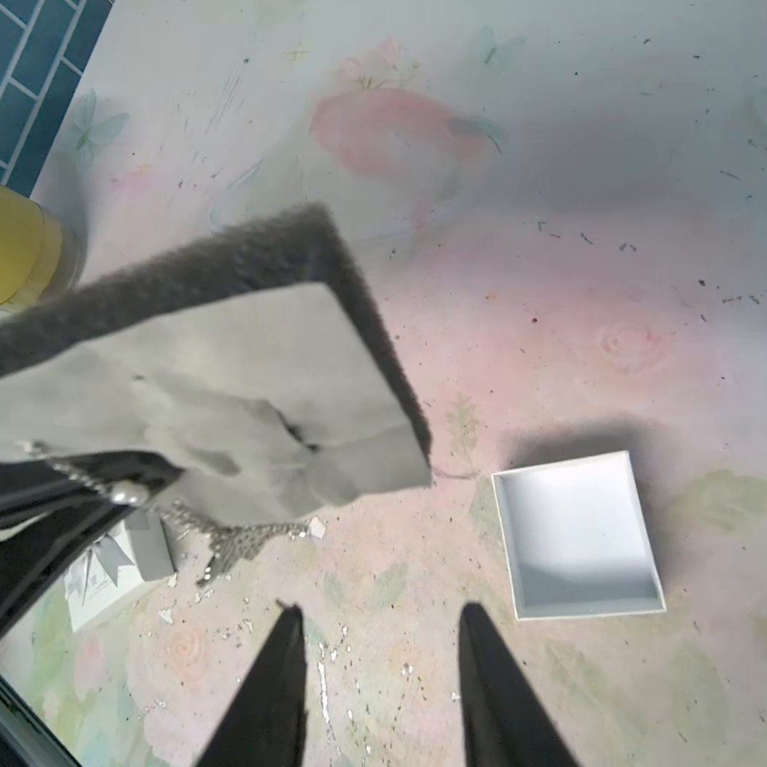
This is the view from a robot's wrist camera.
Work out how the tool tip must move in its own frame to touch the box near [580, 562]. 0.117 meters right, 0.141 meters down and 0.138 meters forward
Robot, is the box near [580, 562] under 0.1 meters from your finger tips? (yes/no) no
